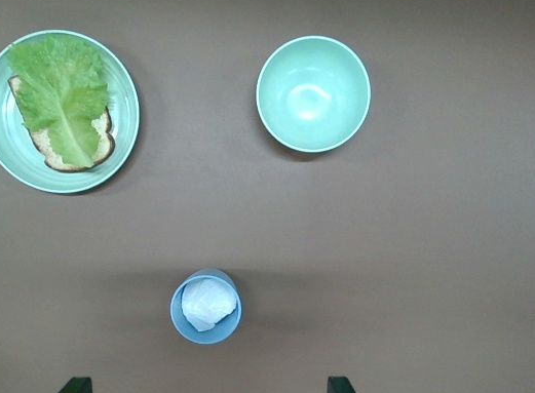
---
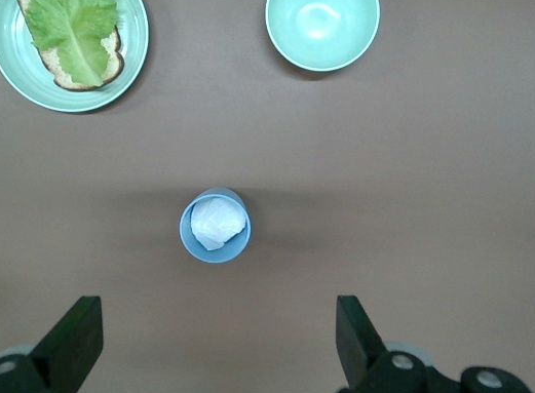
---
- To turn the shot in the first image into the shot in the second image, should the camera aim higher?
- no
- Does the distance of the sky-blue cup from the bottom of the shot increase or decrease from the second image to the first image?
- decrease
